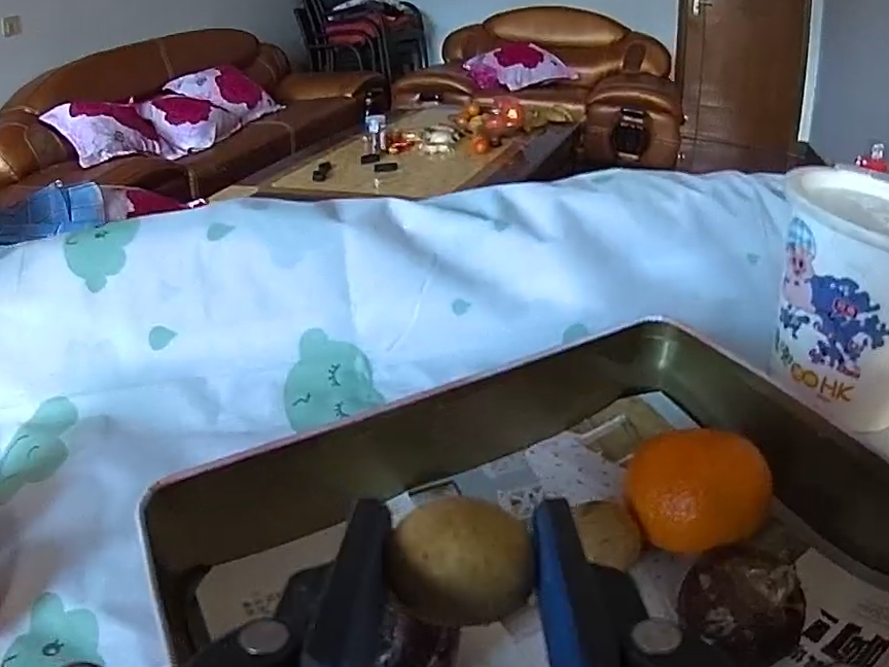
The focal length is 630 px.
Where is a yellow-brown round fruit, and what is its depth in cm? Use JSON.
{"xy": [458, 558], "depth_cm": 10.2}
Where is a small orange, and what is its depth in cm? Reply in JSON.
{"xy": [698, 489], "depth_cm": 17.3}
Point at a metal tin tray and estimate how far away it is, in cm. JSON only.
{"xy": [235, 507], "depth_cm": 18.0}
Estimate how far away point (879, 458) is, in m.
0.162
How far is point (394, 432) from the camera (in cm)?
19.9
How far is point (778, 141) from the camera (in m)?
3.736
